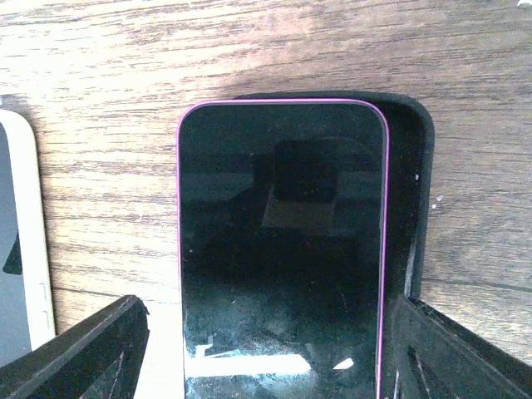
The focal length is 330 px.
Q1. What about the black phone case at (410,167), within 80 mm of the jaw tips?
A: Yes
B: No
A1. A: Yes

